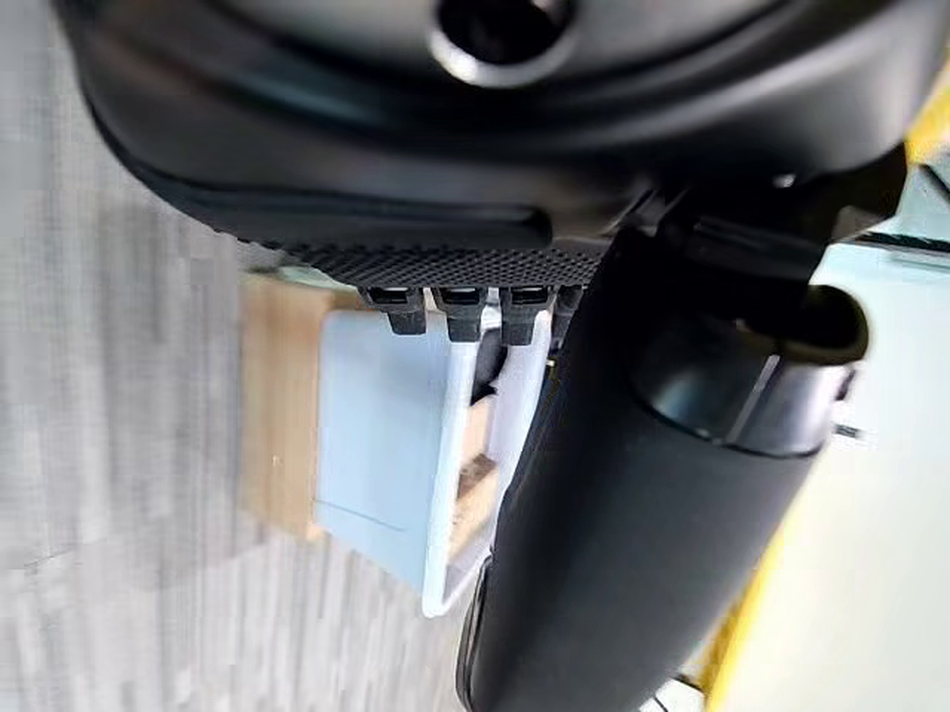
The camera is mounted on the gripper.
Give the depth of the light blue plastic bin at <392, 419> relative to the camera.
around 74.0 centimetres
